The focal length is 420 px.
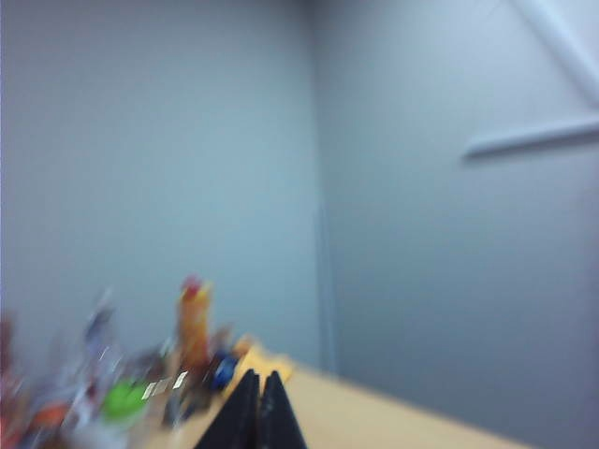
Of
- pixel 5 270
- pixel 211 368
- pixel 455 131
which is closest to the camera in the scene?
pixel 211 368

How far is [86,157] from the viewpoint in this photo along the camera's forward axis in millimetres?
1224

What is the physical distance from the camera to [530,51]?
46.45 inches

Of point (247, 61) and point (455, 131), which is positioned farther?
point (247, 61)

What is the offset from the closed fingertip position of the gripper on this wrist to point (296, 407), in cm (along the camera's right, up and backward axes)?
(-0.9, -33.7, -77.2)

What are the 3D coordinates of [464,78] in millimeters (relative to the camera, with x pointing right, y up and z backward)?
(500, 454, -1338)

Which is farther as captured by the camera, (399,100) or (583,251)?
(399,100)

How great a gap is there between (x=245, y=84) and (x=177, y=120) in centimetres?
34.2

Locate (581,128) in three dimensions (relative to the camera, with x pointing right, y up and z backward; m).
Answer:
(0.707, 0.242, -1.092)

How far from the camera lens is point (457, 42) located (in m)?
1.35

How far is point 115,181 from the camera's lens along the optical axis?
1279 millimetres

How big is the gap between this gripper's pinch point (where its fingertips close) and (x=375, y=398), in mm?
864

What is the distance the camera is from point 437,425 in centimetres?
76.0

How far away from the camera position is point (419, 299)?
62.00 inches

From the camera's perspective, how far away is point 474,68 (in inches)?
51.45

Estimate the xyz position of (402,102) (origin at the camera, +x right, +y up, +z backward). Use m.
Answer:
(0.352, 0.434, -1.532)

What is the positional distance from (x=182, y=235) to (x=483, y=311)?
1017mm

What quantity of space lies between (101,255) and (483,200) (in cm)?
116.8

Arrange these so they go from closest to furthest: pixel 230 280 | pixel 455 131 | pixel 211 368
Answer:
pixel 211 368
pixel 455 131
pixel 230 280

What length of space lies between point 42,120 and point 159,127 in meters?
0.33

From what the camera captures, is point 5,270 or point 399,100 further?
point 399,100

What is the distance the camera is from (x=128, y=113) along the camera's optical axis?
4.316 feet

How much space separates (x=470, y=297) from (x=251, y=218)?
0.83 m

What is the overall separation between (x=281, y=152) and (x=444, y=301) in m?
0.86

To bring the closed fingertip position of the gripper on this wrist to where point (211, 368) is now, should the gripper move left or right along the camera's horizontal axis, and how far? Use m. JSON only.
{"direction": "left", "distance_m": 0.188}

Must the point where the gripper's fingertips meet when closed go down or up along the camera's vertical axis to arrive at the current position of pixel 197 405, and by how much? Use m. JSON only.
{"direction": "down", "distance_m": 0.314}

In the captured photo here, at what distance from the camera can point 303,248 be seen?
5.982ft
